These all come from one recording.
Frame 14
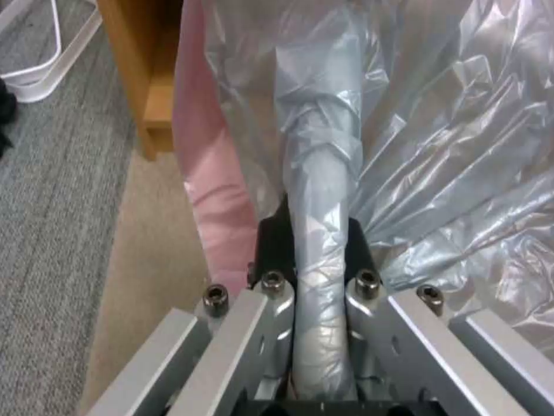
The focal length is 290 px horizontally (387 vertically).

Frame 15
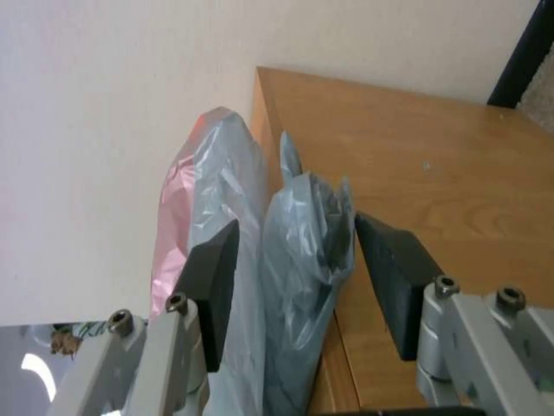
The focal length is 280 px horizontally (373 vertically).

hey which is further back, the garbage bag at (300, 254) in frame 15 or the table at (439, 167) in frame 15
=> table
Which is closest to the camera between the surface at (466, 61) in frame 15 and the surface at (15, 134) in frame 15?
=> surface at (15, 134) in frame 15
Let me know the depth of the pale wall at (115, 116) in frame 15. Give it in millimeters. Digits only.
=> 387
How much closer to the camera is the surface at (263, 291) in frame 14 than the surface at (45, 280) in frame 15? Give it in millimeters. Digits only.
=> 400
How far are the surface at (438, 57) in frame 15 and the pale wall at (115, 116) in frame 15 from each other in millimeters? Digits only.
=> 477
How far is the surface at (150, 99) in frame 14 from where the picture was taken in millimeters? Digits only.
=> 440
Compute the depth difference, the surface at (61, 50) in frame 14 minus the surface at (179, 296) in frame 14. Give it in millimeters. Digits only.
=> 163
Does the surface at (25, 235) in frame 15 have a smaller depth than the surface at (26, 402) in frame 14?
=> no
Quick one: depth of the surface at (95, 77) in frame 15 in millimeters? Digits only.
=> 360
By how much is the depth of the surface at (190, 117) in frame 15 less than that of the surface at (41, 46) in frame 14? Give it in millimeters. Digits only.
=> 150
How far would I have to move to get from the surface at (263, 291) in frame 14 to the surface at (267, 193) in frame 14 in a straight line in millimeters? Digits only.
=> 62
